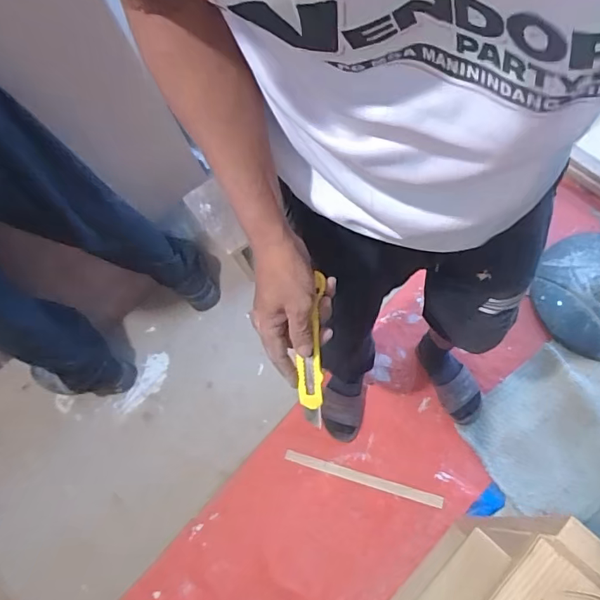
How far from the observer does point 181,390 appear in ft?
4.333

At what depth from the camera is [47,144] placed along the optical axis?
3.279ft

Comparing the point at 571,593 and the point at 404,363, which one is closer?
the point at 571,593

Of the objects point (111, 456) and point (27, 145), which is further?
point (111, 456)

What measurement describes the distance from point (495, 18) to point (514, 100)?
0.040 m

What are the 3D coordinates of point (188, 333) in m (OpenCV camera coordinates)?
(-0.294, 0.099, 1.379)

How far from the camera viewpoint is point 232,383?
1.299 meters

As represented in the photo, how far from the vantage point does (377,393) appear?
1182 mm

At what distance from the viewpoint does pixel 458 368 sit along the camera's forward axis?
3.704ft

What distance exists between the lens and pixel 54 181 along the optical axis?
99.4 centimetres

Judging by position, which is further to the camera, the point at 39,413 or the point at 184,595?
the point at 39,413

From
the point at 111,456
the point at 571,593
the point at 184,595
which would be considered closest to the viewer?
the point at 571,593

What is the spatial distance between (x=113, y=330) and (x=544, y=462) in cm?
110.3

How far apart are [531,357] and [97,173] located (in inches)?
42.82

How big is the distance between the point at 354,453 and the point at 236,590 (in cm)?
40.3

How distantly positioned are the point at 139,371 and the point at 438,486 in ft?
2.707

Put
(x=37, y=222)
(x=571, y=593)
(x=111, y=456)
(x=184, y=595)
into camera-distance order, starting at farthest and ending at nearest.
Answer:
(x=111, y=456) → (x=184, y=595) → (x=37, y=222) → (x=571, y=593)

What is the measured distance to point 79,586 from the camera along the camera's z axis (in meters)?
1.139

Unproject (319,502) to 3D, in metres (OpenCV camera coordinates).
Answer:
(0.052, 0.486, 1.119)

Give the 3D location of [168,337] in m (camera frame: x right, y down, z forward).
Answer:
(-0.345, 0.109, 1.375)

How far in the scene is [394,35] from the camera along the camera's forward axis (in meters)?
0.256

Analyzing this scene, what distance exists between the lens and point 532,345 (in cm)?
115.7

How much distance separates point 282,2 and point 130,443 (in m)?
1.222
